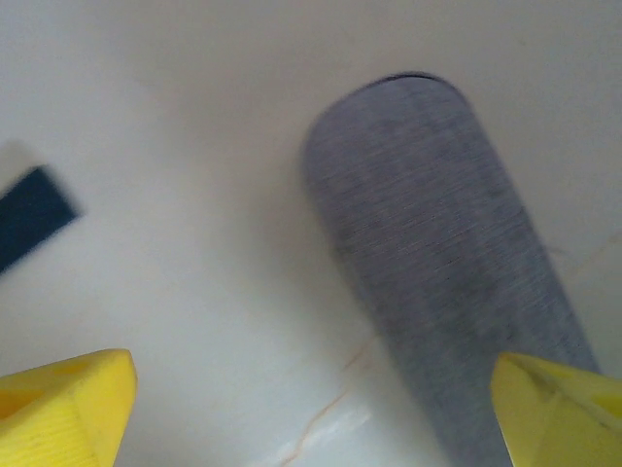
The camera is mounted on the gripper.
Input: distance the point at (568,262) and the grey fabric case @ (447,263)
[inches]
Output: 2.0 inches
Input: Is the camera more than 3 inches away from the grey fabric case @ (447,263)? Return a boolean.
Output: True
Input: What's the z-distance of the point at (173,45) from the camera in inches?
Output: 5.6 inches
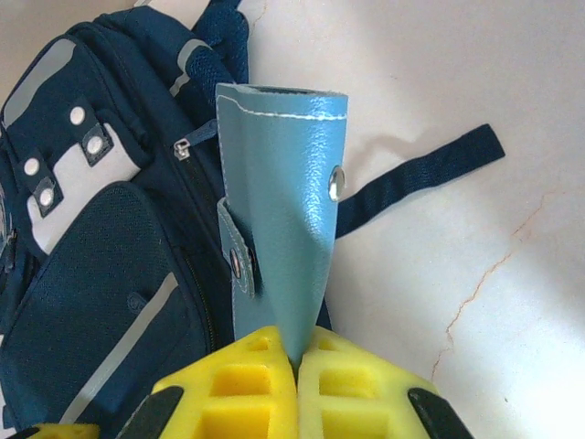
Input: distance the blue wallet @ (280,202) and the black strap @ (420,173)
[inches]
Output: 8.0 inches
Input: Is the camera more than 1 inch away from the blue wallet @ (280,202)? Return a boolean.
Output: True
Input: What's the z-distance of the black strap @ (420,173) from the camera in inches?
Output: 9.8 inches
